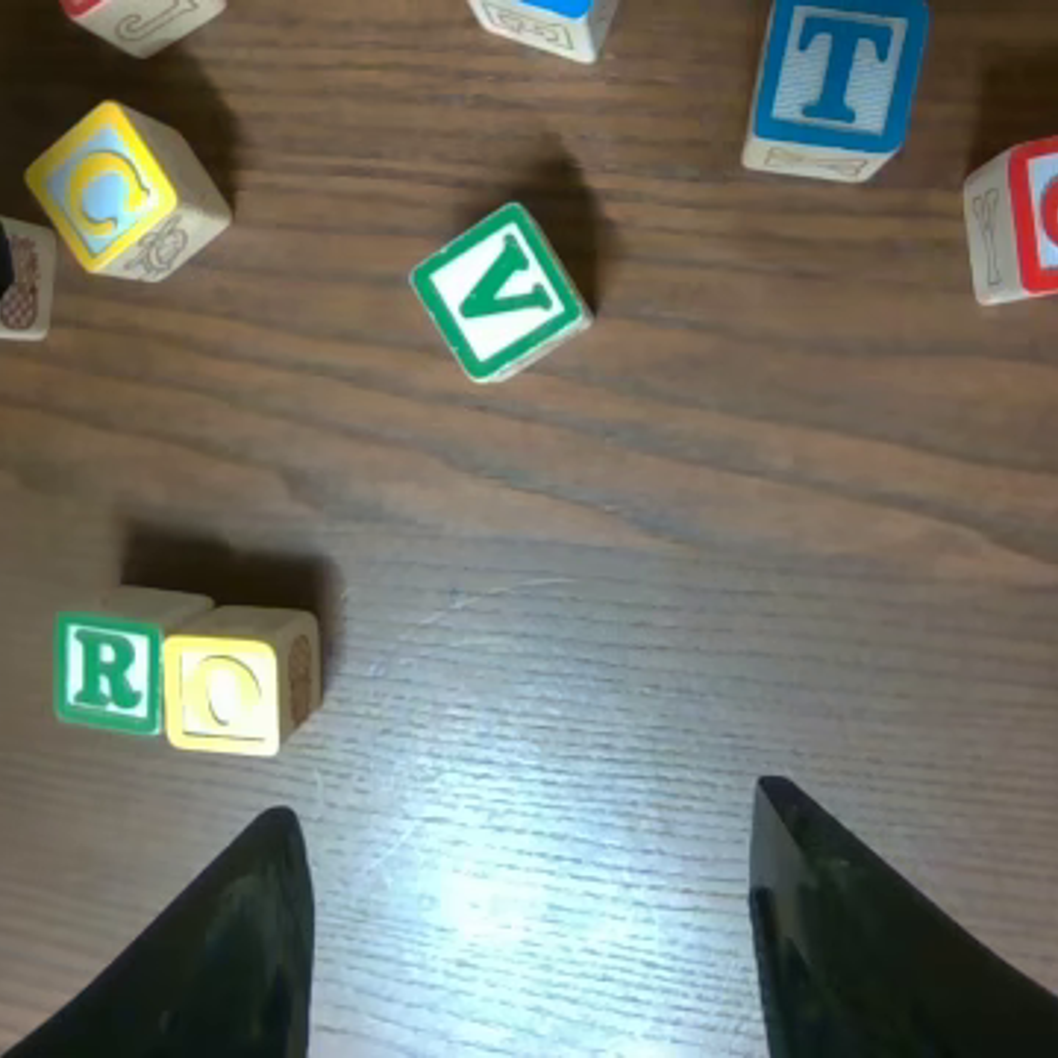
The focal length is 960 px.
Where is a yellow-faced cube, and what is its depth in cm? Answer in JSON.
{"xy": [121, 186], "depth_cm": 22.2}
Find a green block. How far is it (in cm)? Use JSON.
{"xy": [506, 310], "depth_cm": 21.1}
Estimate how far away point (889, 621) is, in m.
0.237
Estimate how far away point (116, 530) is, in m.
0.270
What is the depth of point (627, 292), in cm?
23.5
